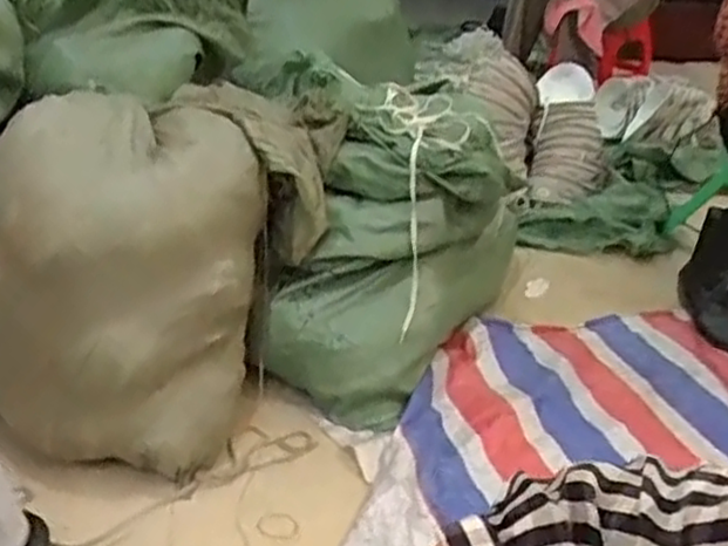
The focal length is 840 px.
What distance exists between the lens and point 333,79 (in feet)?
4.827

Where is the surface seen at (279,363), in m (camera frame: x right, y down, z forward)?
(-0.129, 0.139, 1.288)

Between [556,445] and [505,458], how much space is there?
2.88 inches

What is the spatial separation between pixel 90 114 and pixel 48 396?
40.7 centimetres

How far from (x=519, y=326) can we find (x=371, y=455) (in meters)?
0.427

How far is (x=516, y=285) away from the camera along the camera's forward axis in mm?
1572

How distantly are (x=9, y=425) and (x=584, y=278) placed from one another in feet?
3.310

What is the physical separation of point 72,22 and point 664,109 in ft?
3.955

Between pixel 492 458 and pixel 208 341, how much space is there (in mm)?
434

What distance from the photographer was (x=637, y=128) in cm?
187.8

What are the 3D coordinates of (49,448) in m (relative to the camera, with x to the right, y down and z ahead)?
(-0.424, 0.236, 1.134)

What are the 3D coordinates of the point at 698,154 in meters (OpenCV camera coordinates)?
(0.751, -0.267, 1.889)

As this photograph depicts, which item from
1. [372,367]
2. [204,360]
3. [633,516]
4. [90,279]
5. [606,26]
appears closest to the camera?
[633,516]

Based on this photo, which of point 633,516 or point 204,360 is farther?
point 204,360

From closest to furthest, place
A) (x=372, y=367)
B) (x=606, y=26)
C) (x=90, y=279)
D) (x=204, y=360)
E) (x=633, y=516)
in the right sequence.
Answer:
(x=633, y=516), (x=90, y=279), (x=204, y=360), (x=372, y=367), (x=606, y=26)

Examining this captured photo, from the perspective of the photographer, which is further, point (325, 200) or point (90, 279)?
point (325, 200)

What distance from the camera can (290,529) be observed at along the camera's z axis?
3.590 feet

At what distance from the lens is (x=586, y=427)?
4.035 ft

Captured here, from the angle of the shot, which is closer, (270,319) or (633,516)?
(633,516)

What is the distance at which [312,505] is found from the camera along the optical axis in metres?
1.123

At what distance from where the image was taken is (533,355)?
137.7 centimetres

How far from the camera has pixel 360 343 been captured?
128.4cm

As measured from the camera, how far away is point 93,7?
139.1 cm
